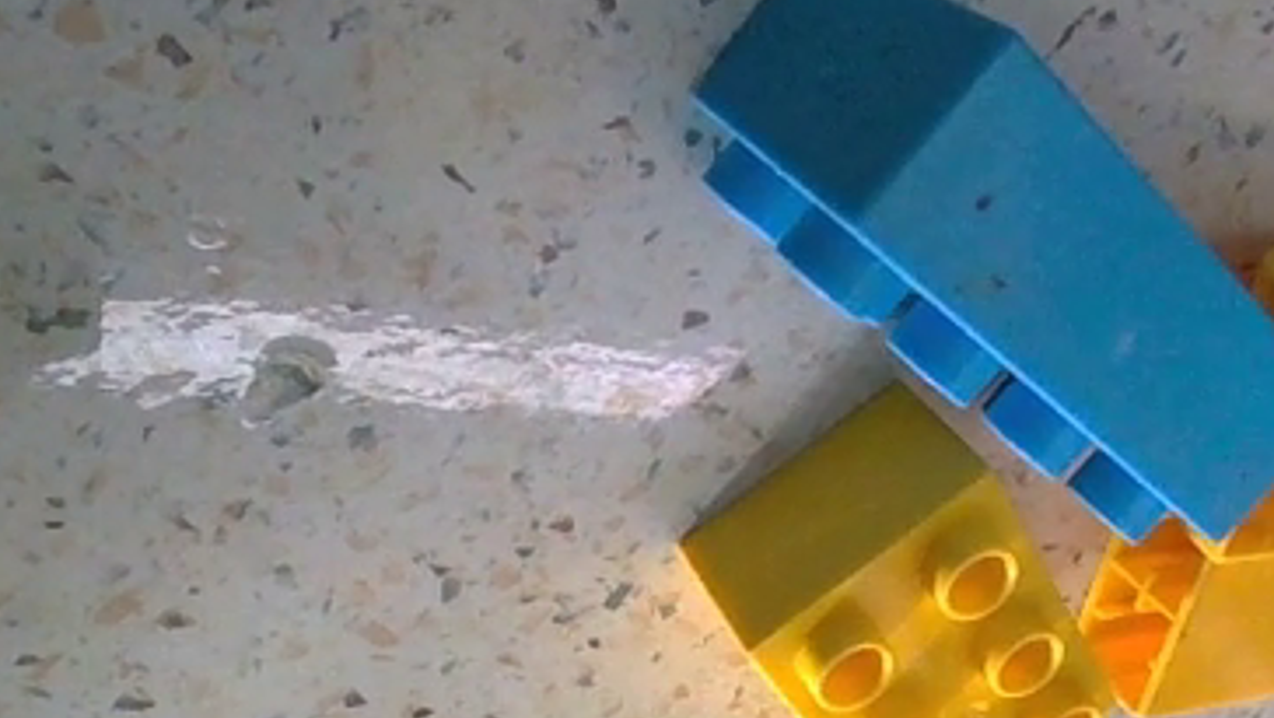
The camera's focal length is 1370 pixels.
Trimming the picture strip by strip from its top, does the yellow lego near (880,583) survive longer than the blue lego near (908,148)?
Yes
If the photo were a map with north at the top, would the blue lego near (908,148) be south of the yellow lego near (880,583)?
No
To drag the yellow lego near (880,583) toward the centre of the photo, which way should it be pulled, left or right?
Left
